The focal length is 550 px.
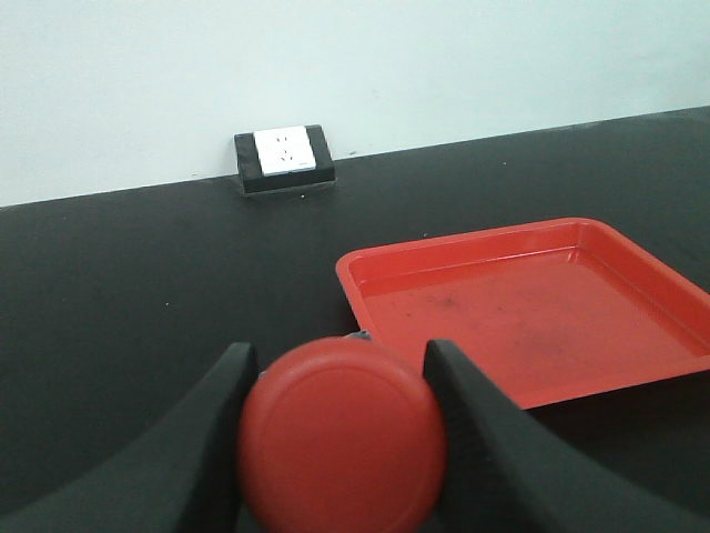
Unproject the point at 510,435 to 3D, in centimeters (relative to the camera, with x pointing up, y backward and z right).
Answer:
(-2.8, -8.0, 2.4)

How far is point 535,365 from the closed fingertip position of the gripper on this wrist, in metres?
0.41

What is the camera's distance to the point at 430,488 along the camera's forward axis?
0.222 feet

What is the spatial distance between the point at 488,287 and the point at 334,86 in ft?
1.52

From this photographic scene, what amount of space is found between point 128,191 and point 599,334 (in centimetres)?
70.3

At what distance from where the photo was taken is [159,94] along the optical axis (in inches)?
32.79

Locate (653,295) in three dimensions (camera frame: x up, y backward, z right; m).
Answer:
(-0.054, -0.564, 0.316)

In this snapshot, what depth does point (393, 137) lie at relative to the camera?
974 millimetres

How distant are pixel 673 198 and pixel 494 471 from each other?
834 mm

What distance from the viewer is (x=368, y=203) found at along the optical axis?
0.80 meters

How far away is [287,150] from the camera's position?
0.87 metres

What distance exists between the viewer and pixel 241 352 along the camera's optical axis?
0.11 m

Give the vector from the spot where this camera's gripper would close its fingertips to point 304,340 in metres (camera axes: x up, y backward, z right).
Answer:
(-0.066, -0.417, -0.038)

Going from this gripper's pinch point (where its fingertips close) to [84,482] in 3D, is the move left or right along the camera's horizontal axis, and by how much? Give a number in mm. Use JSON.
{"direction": "left", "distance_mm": 33}

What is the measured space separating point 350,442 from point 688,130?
113.9 cm

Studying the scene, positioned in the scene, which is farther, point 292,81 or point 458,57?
point 458,57

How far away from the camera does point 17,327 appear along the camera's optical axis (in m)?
0.58

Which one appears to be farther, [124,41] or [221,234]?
[124,41]

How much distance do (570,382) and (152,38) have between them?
702mm

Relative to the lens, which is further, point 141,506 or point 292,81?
point 292,81

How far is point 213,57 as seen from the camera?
0.83 meters

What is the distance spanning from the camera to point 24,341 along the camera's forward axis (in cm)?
55.7

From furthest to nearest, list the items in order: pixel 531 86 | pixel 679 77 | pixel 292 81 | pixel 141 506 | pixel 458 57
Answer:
pixel 679 77 > pixel 531 86 > pixel 458 57 > pixel 292 81 > pixel 141 506

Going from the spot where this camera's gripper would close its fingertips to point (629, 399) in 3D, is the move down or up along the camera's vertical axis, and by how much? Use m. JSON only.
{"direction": "down", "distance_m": 0.099}

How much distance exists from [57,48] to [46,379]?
1.603ft

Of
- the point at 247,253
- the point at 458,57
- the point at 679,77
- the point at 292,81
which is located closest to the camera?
the point at 247,253

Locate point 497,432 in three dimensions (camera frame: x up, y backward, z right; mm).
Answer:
(-28, -81, 23)
